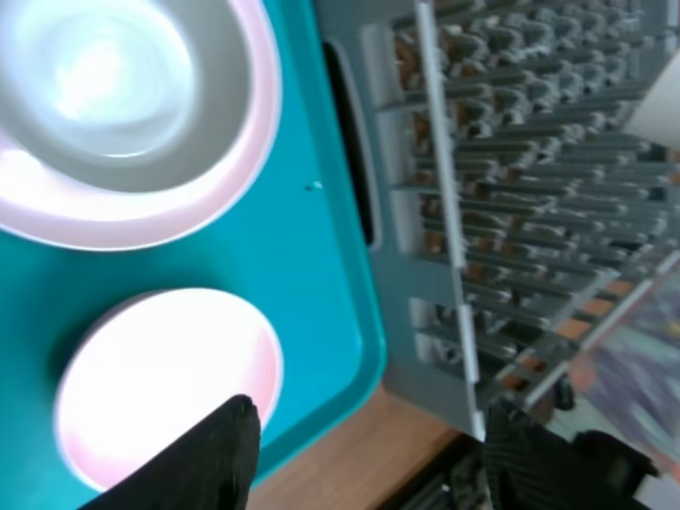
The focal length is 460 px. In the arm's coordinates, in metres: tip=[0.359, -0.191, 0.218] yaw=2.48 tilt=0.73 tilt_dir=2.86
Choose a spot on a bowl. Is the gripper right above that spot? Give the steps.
Bowl: at (179, 352)
Spot straight below the gripper: (121, 251)
Gap right in the picture ≈ 0.026 m
Gap up in the picture ≈ -0.068 m
Picture right, in the arm's axes = (cos(yaw), sin(yaw)) = (cos(2.48), sin(2.48)) = (-0.789, 0.614)
Picture up, in the arm's axes = (-sin(yaw), cos(yaw)) = (-0.614, -0.789)
Move = gap right × picture right + gap up × picture up = 0.026 × (-0.789, 0.614) + (-0.068) × (-0.614, -0.789) = (0.021, 0.070) m
Target = tip + move = (0.359, -0.191) + (0.021, 0.070) = (0.380, -0.121) m
Distance to move = √(0.021² + 0.070²) = 0.073 m
Lined up (within 0.02 m)? 0.073 ≥ 0.02, so no
